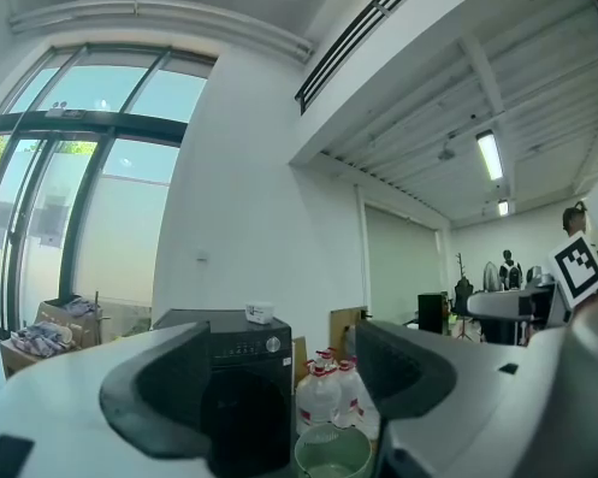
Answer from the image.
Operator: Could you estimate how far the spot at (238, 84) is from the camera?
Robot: ~191 cm.
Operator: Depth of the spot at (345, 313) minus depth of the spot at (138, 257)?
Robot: ~62 cm.
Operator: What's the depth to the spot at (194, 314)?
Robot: ~88 cm.
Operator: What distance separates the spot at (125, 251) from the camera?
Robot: ~133 cm.
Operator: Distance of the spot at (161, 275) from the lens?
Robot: ~121 cm.
